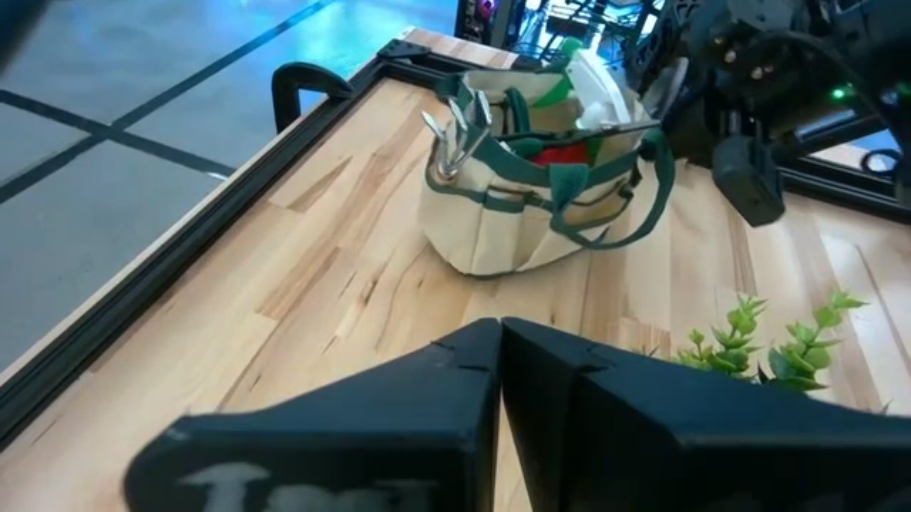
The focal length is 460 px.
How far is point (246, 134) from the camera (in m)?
1.94
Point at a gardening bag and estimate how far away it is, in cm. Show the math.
Pixel: (514, 211)
Edges: (425, 175), (673, 165)
Span in the image = √((673 - 425)² + (175 - 165)²) = 248 px
Actual span ≈ 18.5 cm
Depth = focal length × actual span / span in the image = 460 × 18.5 / 248 = 34.3 cm
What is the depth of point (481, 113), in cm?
31.6
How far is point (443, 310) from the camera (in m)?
0.39
